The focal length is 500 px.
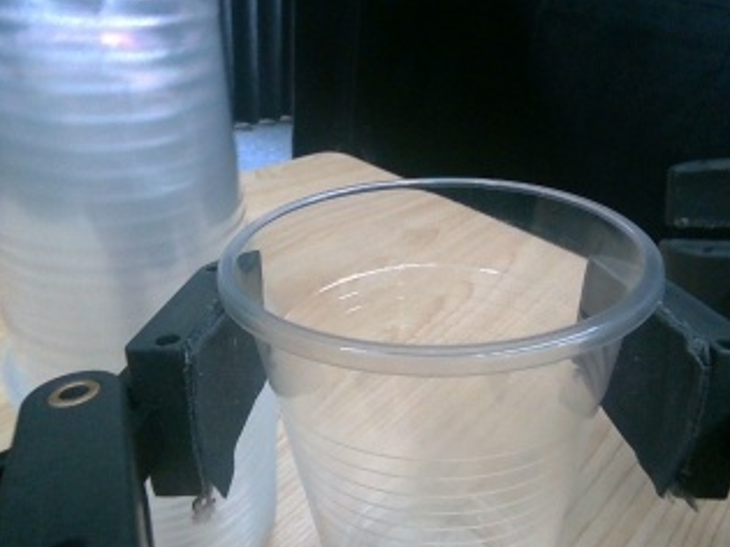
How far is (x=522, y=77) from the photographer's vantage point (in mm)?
1174

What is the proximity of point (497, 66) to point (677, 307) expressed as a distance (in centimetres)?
126.7

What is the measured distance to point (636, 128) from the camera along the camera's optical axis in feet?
3.40

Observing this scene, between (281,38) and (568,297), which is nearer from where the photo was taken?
(568,297)

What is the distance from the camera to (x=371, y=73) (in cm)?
137.5

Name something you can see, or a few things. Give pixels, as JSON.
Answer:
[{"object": "clear plastic cup", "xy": [441, 378]}]

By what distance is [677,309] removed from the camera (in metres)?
0.08

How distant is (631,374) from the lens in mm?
85

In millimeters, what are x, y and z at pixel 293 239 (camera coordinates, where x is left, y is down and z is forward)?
(15, -7, 108)

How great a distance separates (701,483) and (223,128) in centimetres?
11.2

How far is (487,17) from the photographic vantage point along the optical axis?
3.903 ft

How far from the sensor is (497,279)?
0.439 feet

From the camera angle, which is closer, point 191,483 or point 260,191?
point 191,483

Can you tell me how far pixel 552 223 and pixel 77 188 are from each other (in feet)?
0.32

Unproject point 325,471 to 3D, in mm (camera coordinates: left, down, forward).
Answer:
(6, 33, 83)

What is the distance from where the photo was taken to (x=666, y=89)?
0.98 meters

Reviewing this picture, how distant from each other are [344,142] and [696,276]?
1.42m

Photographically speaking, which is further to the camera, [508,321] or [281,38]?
[281,38]
